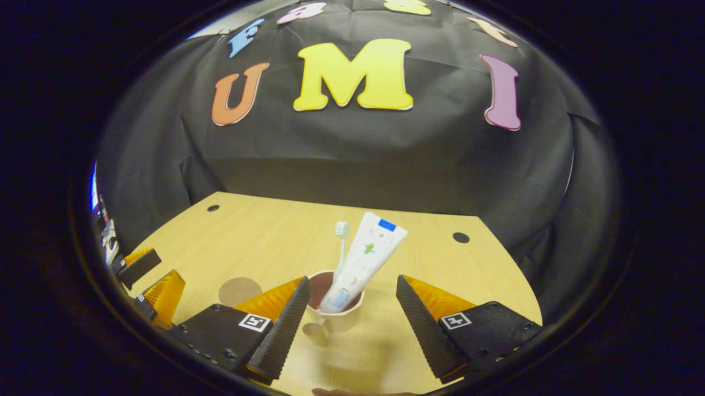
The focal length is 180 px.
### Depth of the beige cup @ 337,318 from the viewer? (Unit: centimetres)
Approximately 16.3 cm.

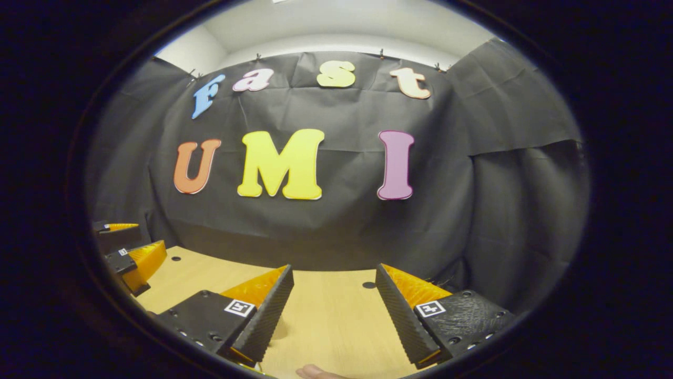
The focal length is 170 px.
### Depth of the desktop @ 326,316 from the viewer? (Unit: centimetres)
Approximately 36.1 cm.

